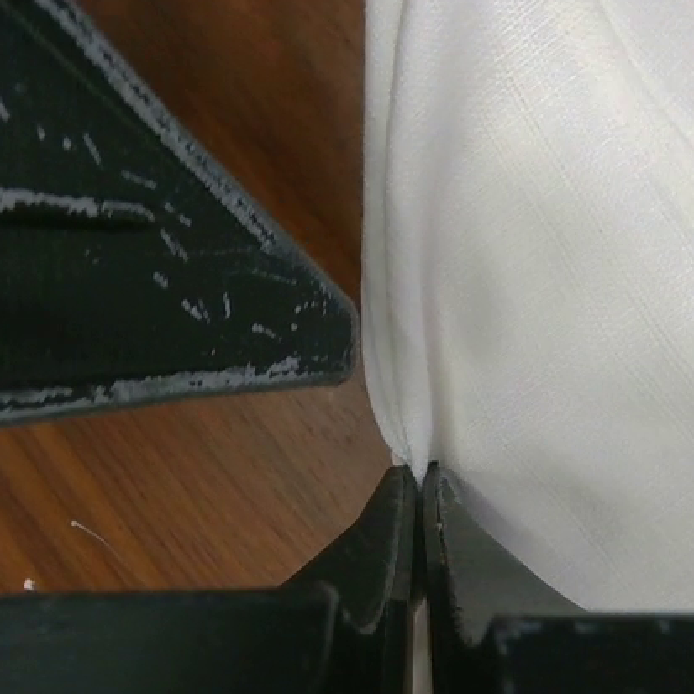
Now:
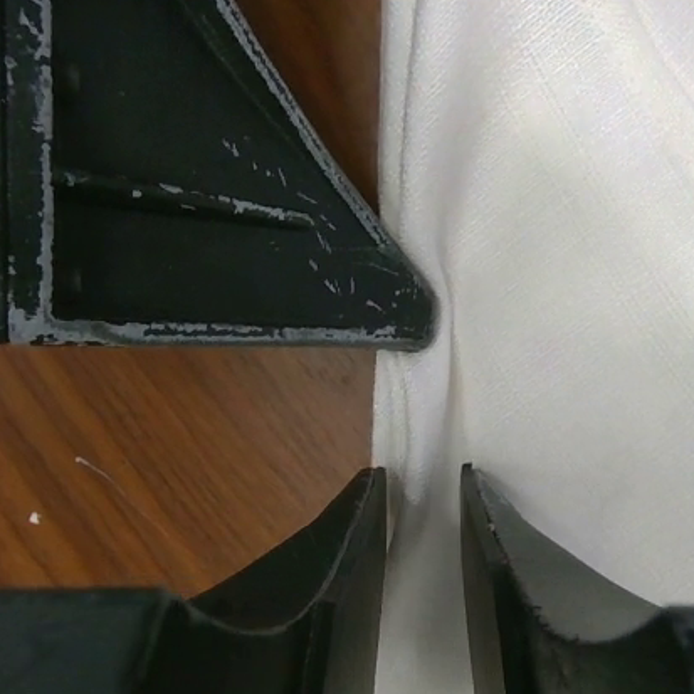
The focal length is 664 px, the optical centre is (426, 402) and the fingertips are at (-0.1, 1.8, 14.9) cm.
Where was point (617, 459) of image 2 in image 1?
[609, 499]
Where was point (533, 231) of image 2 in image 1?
[518, 262]
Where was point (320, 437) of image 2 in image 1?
[324, 500]
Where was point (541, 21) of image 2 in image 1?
[525, 51]
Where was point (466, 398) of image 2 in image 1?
[452, 437]
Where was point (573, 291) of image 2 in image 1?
[559, 325]
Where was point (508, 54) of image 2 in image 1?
[490, 84]
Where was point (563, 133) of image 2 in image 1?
[548, 164]
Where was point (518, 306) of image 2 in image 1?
[502, 341]
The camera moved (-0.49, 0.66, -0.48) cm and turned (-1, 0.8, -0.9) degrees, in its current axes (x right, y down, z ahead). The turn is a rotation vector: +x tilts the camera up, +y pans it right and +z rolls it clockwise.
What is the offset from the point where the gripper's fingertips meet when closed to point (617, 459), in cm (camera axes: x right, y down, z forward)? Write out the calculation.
Match in image 1: (609, 499)
Lens distortion: small
Corrected for the turn = (609, 499) rotated by (1, -0.8, 0.9) degrees = (597, 490)
Shift in y = 490 - 459 = 31 px
Pixels from centre = 490 - 402 = 88 px
Depth = (focal length * move down - pixels from centre * move ahead) / shift = (664 * 0.66 - 88 * (-0.48)) / 31 = (438.24 - (-42.24)) / 31 = 480.48 / 31 = 15.5 cm
Right of the camera = (x - centre x) * depth / focal length = (617 - 426) * 15.5 / 664 = 4.5 cm
Down from the camera = (y - centre y) * depth / focal length = (459 - 402) * 15.5 / 664 = 1.3 cm
Offset = (right, down, depth) - fingertips = (4.5, 1.3, 15.5) - (-0.1, 1.8, 14.9) = (4.6, -0.5, 0.6) cm
Between the fingers? maybe
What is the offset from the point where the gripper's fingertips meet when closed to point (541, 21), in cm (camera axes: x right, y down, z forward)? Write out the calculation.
Match in image 1: (525, 51)
Lens distortion: small
Corrected for the turn = (525, 51) rotated by (1, -0.8, 0.9) degrees = (522, 38)
Shift in x = 522 - 541 = -19 px
Pixels from centre = 522 - 426 = 96 px
Depth = (focal length * move right - pixels from centre * move ahead) / shift = (664 * (-0.49) - 96 * (-0.48)) / (-19) = (-325.36 - (-46.08)) / (-19) = -279.28 / (-19) = 14.7 cm
Right of the camera: about 2.6 cm
Down from the camera: about -8.6 cm
Offset = (right, down, depth) - fingertips = (2.6, -8.6, 14.7) - (-0.1, 1.8, 14.9) = (2.7, -10.4, -0.2) cm
Between the fingers? no
